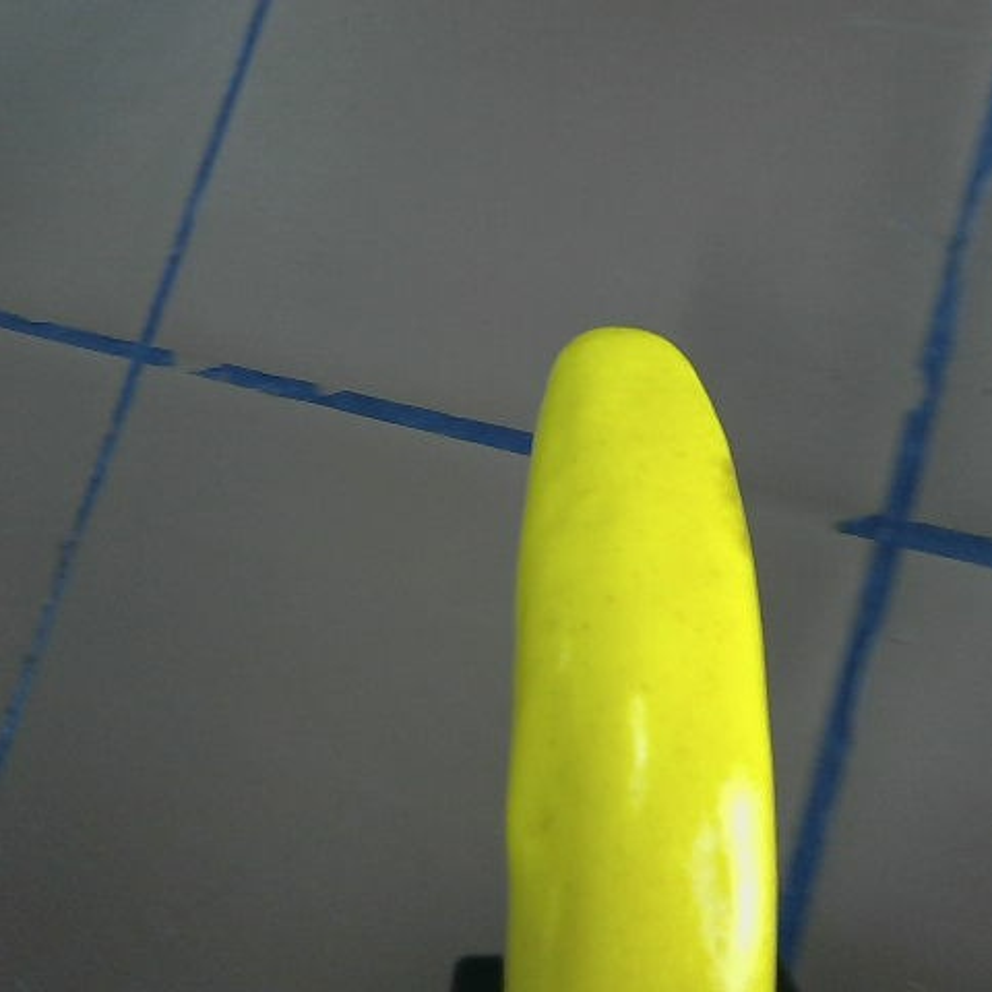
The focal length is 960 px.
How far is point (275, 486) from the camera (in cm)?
46.7
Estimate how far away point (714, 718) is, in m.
0.126
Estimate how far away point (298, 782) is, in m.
0.426
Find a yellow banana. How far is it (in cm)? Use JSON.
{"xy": [639, 776], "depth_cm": 12.2}
